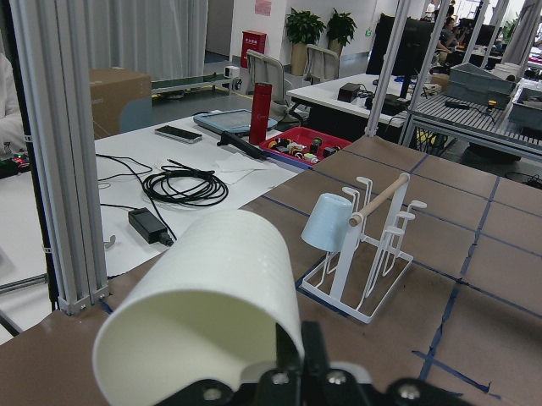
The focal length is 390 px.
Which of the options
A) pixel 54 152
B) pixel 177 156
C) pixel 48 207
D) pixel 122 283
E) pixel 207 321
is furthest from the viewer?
pixel 177 156

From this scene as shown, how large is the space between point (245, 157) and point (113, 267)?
26.35 inches

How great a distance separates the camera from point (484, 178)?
127.4 cm

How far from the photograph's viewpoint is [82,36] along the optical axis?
0.426 meters

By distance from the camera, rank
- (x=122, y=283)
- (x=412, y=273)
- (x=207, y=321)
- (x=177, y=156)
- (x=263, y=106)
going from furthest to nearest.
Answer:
(x=263, y=106)
(x=177, y=156)
(x=412, y=273)
(x=122, y=283)
(x=207, y=321)

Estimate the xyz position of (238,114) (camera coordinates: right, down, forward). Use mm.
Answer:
(-146, -379, 1650)

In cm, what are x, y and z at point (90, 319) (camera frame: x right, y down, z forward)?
(-26.4, 16.6, 56.7)

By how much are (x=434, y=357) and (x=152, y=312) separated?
0.543 meters

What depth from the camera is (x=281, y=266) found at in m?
0.173

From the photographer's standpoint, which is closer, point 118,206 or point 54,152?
point 54,152

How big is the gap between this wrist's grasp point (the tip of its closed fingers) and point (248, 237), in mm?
51

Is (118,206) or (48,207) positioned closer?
(48,207)

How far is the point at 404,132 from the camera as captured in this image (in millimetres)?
1999

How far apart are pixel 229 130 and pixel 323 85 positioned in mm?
1246

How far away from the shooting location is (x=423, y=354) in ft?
1.956

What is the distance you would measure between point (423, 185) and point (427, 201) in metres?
0.103

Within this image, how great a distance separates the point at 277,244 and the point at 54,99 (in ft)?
1.179

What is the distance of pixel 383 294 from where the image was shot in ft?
2.305

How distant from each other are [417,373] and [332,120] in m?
1.793

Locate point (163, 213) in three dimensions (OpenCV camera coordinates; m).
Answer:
(-0.272, 0.022, 0.979)

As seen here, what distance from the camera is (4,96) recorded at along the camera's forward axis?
1.337 m

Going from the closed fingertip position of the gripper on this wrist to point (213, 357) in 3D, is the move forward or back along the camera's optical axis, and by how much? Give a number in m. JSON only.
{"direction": "forward", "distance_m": 0.026}

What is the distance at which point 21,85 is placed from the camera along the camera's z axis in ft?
1.380

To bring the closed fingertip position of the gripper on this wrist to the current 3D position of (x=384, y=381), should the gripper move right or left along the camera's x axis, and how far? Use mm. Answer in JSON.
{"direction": "right", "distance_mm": 141}

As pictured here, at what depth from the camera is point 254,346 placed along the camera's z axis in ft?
0.608

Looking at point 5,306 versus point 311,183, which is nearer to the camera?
point 5,306

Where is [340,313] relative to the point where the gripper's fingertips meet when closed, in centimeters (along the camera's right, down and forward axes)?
(9.8, 12.3, 48.9)
